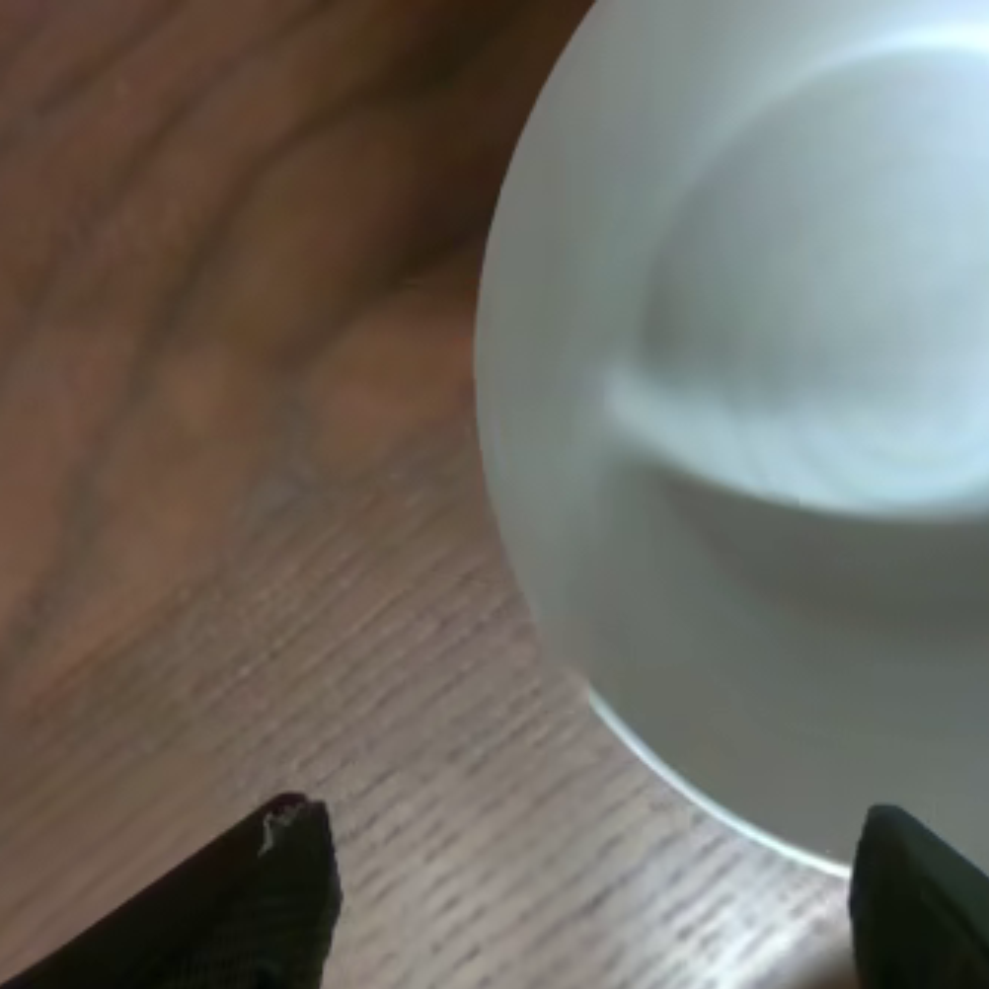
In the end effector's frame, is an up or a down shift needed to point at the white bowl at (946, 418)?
up
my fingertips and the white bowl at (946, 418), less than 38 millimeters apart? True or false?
false
